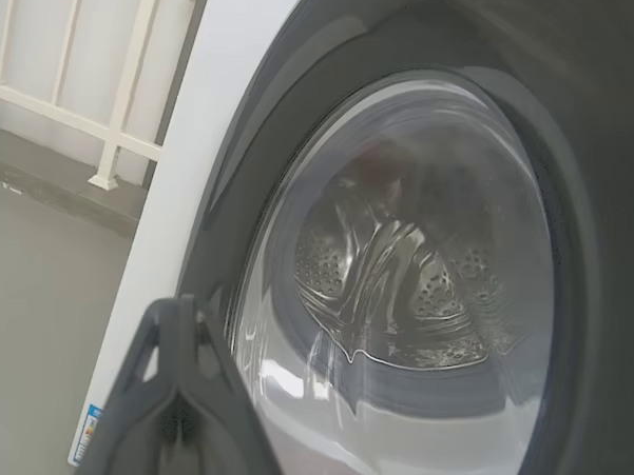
Query: Say which is nearer to the lens: the surface at [168, 39] or the surface at [54, 288].
Result: surface at [54, 288]
Query: How far back from the lens is the surface at [173, 45]? (in millimeters) Just the number.
Result: 1201
Query: Is it the surface at [114, 113] or the surface at [39, 330] that's closer to the camera?
Result: surface at [39, 330]
Query: Could you estimate how far the surface at [49, 338] is from the camera? (in millimeters) Just the number.
Result: 829
Query: Report the depth value at the surface at [84, 182]. (in millimeters) Just the number.
Result: 1261
Query: Between the surface at [54, 288] and the surface at [49, 338], how far is it? (in millimeters) Just the number.
Result: 158
Query: The surface at [39, 330] from the surface at [84, 182], distance? (in millimeters) Just the number.
Result: 543
